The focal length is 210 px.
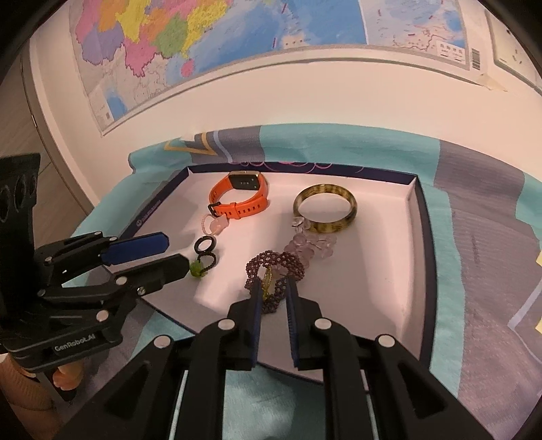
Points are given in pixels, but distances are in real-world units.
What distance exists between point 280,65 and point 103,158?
0.79m

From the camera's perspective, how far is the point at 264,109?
283mm

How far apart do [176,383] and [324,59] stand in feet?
1.04

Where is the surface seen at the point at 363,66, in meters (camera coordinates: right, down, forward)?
(0.110, -0.189, 0.183)

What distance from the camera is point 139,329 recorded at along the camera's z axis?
144mm

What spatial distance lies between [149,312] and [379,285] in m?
0.20

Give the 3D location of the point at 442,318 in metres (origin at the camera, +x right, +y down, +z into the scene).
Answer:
(0.124, 0.068, 0.098)

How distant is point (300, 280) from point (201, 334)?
96mm

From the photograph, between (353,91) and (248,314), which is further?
(353,91)

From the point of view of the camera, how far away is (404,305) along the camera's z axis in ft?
0.38

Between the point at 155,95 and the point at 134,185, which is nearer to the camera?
the point at 155,95

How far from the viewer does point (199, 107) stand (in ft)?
1.05

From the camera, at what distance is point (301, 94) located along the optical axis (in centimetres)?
24.5

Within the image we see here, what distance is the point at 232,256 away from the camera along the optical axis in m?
0.18

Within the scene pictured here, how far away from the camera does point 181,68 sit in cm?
26.7

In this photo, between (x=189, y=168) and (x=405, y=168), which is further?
(x=189, y=168)

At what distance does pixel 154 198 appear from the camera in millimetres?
245
